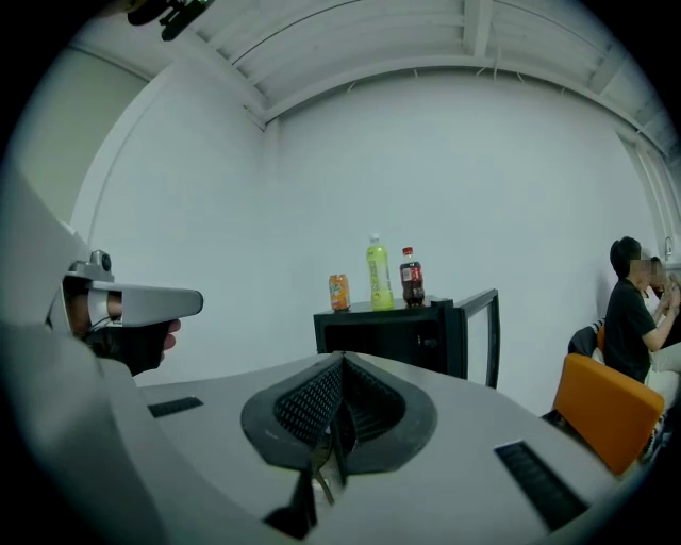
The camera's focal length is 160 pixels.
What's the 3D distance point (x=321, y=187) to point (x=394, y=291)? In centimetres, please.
I get 76.8 centimetres.
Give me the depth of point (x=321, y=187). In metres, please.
0.957 metres or so.
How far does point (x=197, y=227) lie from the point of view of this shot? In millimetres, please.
The camera is 673 millimetres from point (x=197, y=227).
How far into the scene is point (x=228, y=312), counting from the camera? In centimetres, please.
Somewhere near 77.6 centimetres.
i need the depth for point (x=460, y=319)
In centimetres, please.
Estimated at 27.7 centimetres.
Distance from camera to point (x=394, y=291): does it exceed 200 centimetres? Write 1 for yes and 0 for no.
0
